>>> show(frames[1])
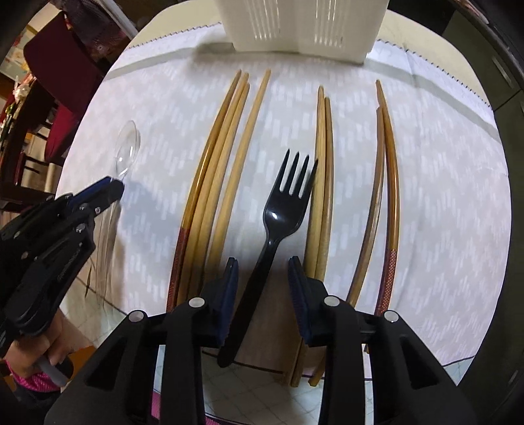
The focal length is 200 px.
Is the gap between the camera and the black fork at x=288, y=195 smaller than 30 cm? yep
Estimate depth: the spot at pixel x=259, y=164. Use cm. 13.7 cm
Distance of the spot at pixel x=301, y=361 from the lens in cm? 11.7 cm
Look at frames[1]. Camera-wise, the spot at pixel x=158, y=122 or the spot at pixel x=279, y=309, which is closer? the spot at pixel x=279, y=309
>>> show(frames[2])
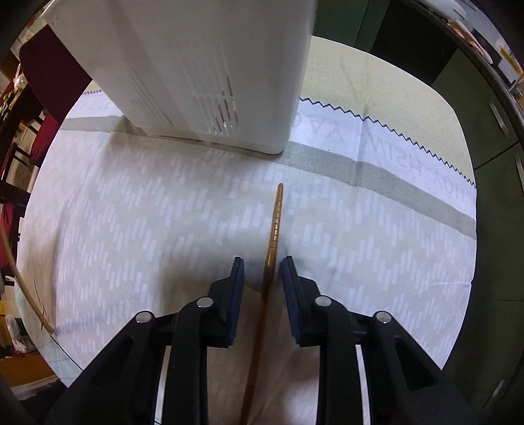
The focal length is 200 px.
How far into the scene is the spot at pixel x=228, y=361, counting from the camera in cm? 11.5 cm
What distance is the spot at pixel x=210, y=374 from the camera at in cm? 11.3 cm
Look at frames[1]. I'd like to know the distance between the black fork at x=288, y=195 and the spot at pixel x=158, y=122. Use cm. 13.6 cm
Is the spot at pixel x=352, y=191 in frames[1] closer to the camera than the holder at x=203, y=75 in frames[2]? nope
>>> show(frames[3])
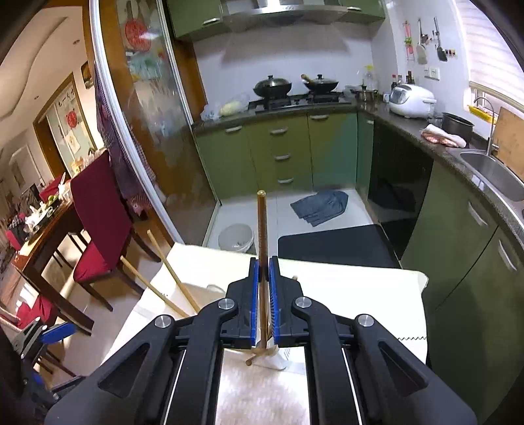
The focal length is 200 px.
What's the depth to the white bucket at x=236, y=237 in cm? 137.8 cm
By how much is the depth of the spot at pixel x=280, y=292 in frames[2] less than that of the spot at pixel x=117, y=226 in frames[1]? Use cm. 2.5 cm
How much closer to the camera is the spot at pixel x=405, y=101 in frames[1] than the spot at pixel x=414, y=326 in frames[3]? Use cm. 11.3 cm
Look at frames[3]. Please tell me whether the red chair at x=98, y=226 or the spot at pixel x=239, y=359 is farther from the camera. the red chair at x=98, y=226
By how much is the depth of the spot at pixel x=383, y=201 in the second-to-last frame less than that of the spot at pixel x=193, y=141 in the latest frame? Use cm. 135.7 cm
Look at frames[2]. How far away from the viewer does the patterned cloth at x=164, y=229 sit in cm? 13.7 cm
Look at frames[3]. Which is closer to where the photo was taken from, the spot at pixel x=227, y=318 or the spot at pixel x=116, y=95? the spot at pixel x=227, y=318
